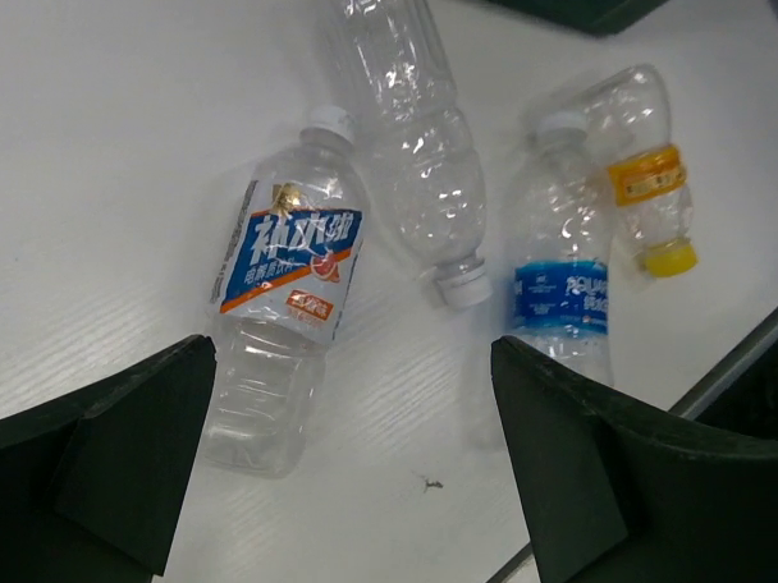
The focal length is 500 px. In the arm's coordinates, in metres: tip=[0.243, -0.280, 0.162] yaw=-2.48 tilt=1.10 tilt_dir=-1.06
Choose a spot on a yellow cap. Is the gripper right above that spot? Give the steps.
Yellow cap: at (669, 258)
Going straight down, the gripper lands at: (301, 360)
Offset right in the picture ~ 0.268 m
Offset up in the picture ~ 0.075 m
Picture right, in the arm's axes = (cos(yaw), sin(yaw)) = (cos(-2.48), sin(-2.48)) = (-0.789, -0.614)
Picture up, in the arm's axes = (-sin(yaw), cos(yaw)) = (0.614, -0.789)
Move = offset right * picture right + offset up * picture up = 0.268 * (-0.789, -0.614) + 0.075 * (0.614, -0.789) = (-0.165, -0.224) m
New position = tip + move = (0.243, -0.280) + (-0.165, -0.224) = (0.078, -0.504) m
Length of the move = sqrt((-0.165)**2 + (-0.224)**2) = 0.278 m
Lined up (within 0.02 m)? 0.278 >= 0.02, so no
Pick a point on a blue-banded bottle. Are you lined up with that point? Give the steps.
Blue-banded bottle: at (561, 283)
Going straight down, the gripper lands at: (301, 360)
Offset right in the picture ~ 0.152 m
Offset up in the picture ~ 0.046 m
Picture right, in the arm's axes = (cos(yaw), sin(yaw)) = (cos(-2.48), sin(-2.48)) = (-0.789, -0.614)
Picture up, in the arm's axes = (-sin(yaw), cos(yaw)) = (0.614, -0.789)
Move = offset right * picture right + offset up * picture up = 0.152 * (-0.789, -0.614) + 0.046 * (0.614, -0.789) = (-0.092, -0.130) m
New position = tip + move = (0.243, -0.280) + (-0.092, -0.130) = (0.151, -0.410) m
Length of the move = sqrt((-0.092)**2 + (-0.130)**2) = 0.159 m
Lined up (within 0.02 m)? 0.159 >= 0.02, so no
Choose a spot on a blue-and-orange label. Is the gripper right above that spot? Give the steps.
Blue-and-orange label: at (284, 315)
Going straight down, the gripper lands at: (301, 360)
Offset right in the picture ~ -0.010 m
Offset up in the picture ~ 0.020 m
Picture right, in the arm's axes = (cos(yaw), sin(yaw)) = (cos(-2.48), sin(-2.48)) = (-0.789, -0.614)
Picture up, in the arm's axes = (-sin(yaw), cos(yaw)) = (0.614, -0.789)
Move = offset right * picture right + offset up * picture up = -0.010 * (-0.789, -0.614) + 0.020 * (0.614, -0.789) = (0.020, -0.010) m
New position = tip + move = (0.243, -0.280) + (0.020, -0.010) = (0.263, -0.290) m
Length of the move = sqrt(0.020**2 + (-0.010)**2) = 0.022 m
Lined up (within 0.02 m)? 0.022 >= 0.02, so no
